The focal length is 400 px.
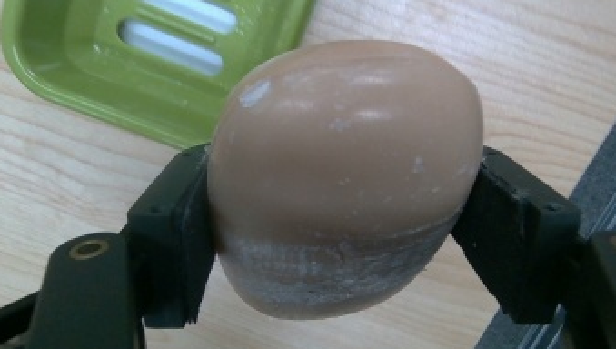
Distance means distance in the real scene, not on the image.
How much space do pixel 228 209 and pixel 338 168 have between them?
0.082 feet

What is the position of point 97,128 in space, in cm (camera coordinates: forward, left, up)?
(17.3, 9.2, 2.0)

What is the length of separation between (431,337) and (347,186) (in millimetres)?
164

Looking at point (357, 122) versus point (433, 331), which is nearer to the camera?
point (357, 122)

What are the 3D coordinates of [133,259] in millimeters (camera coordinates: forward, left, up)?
(69, 30, -15)

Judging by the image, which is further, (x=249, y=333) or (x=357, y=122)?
(x=249, y=333)

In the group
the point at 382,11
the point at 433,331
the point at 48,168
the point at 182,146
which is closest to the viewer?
the point at 182,146

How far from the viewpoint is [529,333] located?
3.195 ft

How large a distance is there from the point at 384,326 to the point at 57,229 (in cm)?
16.7

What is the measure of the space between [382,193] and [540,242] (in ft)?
0.096

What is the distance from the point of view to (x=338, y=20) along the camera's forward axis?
0.521 ft

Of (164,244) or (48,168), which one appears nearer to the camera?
(164,244)

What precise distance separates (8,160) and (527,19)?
0.234m

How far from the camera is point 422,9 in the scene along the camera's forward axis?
0.519ft

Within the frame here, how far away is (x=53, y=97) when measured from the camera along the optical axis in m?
0.131

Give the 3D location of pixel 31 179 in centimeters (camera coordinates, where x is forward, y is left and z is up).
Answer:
(18.1, 12.6, -0.2)

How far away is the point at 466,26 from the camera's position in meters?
0.160

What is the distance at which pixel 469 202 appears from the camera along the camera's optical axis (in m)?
0.092

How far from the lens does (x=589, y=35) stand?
160mm

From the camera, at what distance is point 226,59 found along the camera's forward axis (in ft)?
0.508

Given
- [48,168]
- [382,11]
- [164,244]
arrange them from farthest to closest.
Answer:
[48,168] > [382,11] > [164,244]

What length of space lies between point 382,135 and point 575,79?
14.2 centimetres

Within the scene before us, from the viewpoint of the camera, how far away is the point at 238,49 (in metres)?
0.154
